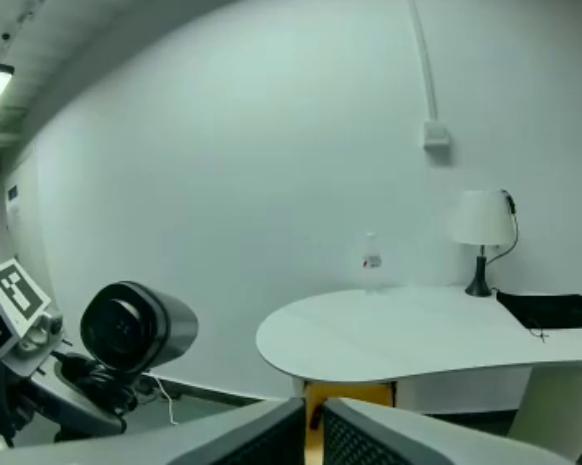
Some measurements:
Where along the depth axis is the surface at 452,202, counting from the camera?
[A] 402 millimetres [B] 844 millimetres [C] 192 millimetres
B
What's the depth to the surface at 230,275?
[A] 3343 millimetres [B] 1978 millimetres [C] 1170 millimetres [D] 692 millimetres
C
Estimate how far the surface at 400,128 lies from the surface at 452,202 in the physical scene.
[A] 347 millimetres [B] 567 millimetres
A
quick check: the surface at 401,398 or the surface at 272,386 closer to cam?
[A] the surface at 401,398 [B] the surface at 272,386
A
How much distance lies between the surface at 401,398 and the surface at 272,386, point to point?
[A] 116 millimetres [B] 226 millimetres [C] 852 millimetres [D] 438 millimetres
C
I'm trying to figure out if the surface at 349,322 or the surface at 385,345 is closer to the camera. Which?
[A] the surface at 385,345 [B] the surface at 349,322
A
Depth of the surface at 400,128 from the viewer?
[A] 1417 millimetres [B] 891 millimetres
B
